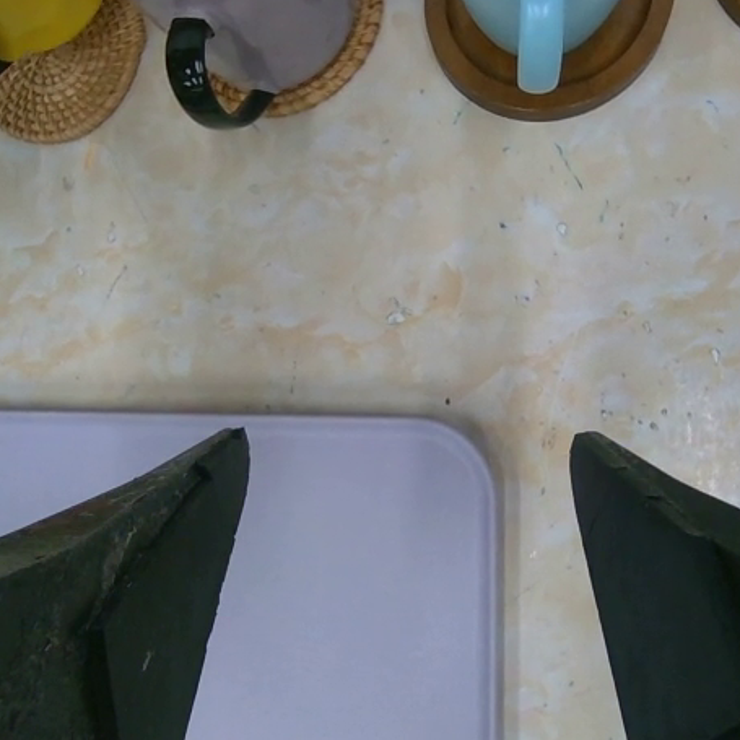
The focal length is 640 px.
How far to go forward till I'm level with the woven coaster @ (62,91)? Roughly is fine. Tell me briefly.
=> Close to 23 centimetres.
How far to go forward till I'm level with the light blue cup @ (535,10)? Roughly is fine. Tell me briefly.
=> Close to 12 centimetres.
Gripper needs to go left or right to reach the woven coaster @ (62,91)? Tell me briefly.
=> My answer: left.
The light blue cup @ (535,10) left of the gripper? Return a boolean.
=> false
Is the gap between the fingertips and the rectangular tray @ (355,633) smaller than 30 centimetres? Return a boolean.
=> true
